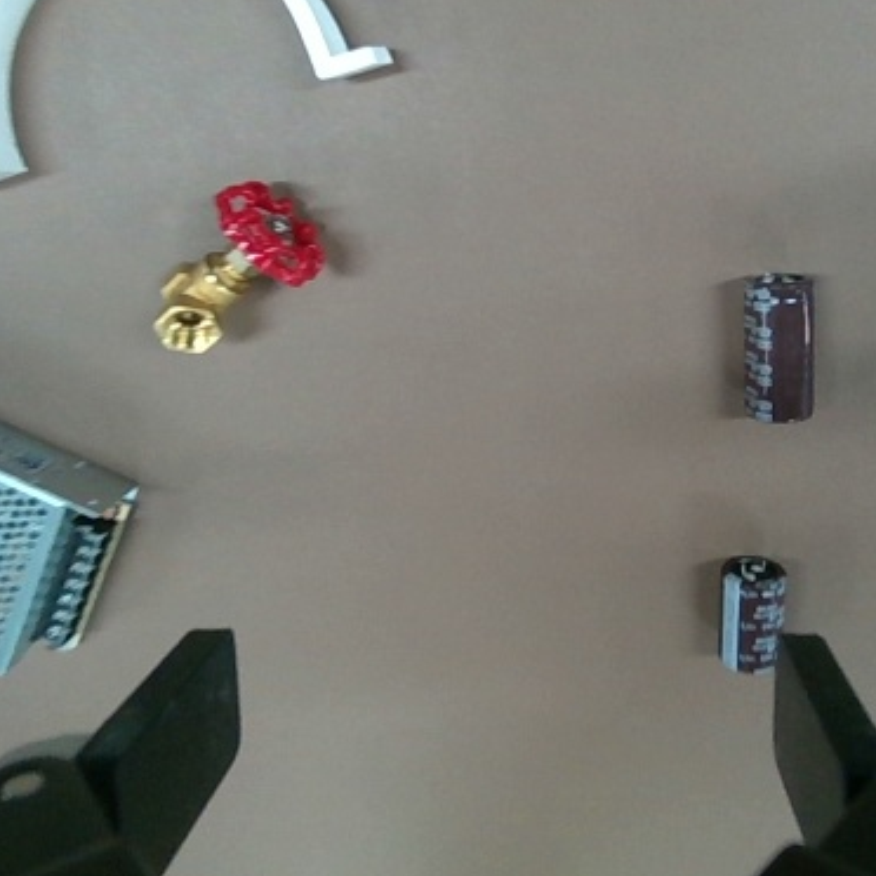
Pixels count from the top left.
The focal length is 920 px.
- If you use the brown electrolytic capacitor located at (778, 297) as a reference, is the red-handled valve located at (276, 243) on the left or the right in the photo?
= left
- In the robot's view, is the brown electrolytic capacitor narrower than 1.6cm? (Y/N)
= N
